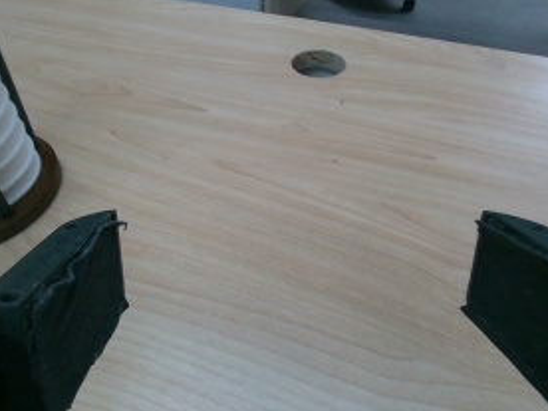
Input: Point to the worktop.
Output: <318, 62>
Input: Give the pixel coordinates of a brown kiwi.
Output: I don't see the brown kiwi anywhere in the frame.
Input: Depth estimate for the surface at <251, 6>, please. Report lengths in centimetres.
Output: It's about 162.0 cm away.
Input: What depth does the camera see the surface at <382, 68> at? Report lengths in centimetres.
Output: I'd estimate 39.1 cm.
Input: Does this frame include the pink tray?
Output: nope
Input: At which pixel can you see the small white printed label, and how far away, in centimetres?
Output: I'd need a view that shows the small white printed label, and this one doesn't.
